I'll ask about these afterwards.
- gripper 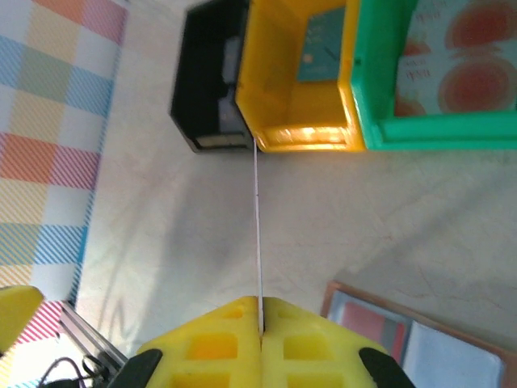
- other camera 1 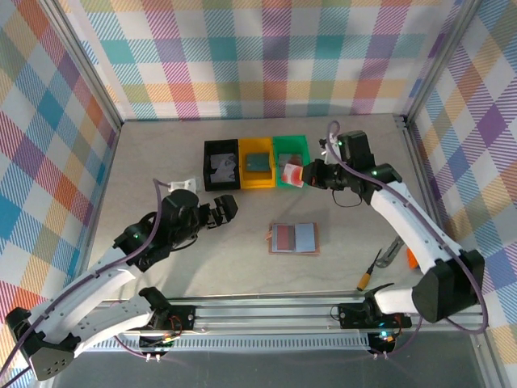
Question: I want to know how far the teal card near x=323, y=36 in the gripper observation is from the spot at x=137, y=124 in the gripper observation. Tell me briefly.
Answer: ~16 inches

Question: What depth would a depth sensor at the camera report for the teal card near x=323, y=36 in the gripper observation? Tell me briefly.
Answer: 14 inches from the camera.

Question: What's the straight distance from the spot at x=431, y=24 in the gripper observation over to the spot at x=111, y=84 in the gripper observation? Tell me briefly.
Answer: roughly 27 inches

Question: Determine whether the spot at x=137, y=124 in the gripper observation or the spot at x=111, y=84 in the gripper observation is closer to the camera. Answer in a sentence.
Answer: The spot at x=137, y=124 in the gripper observation is the nearer one.

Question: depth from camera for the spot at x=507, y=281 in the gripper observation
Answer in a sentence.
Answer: I'd estimate 9 inches.

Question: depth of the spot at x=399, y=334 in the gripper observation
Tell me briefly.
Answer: 10 inches from the camera.

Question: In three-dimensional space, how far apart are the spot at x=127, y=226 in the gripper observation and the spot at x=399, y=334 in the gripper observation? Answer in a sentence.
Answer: It comes to 19 inches.

